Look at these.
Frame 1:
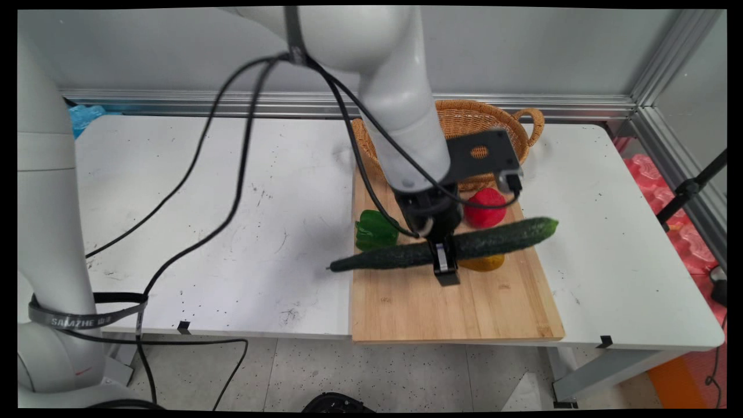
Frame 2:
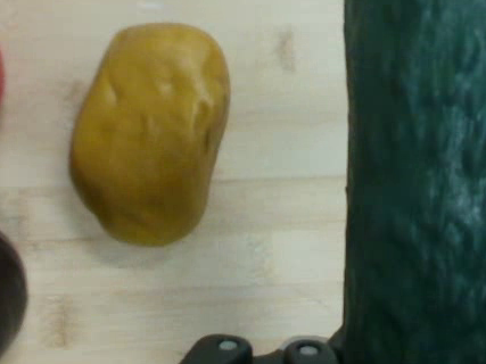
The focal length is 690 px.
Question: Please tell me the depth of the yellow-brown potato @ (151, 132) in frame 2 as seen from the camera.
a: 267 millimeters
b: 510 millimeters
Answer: a

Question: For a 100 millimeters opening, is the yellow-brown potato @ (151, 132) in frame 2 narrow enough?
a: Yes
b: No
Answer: a

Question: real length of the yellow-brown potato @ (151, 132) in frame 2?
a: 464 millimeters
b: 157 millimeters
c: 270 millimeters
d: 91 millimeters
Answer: d

